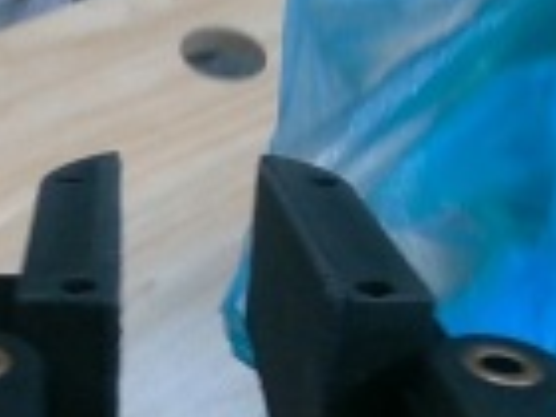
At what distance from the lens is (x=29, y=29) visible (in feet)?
1.572

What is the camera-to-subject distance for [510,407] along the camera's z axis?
7.0 cm

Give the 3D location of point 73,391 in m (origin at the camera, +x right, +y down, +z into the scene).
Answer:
(-0.018, 0.017, 0.076)

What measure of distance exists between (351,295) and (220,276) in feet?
1.021

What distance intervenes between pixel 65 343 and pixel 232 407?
0.901 ft

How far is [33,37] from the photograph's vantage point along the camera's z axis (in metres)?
0.474

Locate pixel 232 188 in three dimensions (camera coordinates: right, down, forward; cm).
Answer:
(-2.3, -1.0, 42.5)

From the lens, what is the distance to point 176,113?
1.488 ft

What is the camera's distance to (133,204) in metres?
0.403

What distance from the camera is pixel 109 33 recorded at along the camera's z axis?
49.1 cm

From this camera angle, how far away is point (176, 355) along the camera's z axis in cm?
35.2

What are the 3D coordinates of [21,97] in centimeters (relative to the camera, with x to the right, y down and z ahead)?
(-13.4, -5.9, 43.9)

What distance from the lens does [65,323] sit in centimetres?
7.5

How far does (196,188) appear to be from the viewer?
0.420 meters
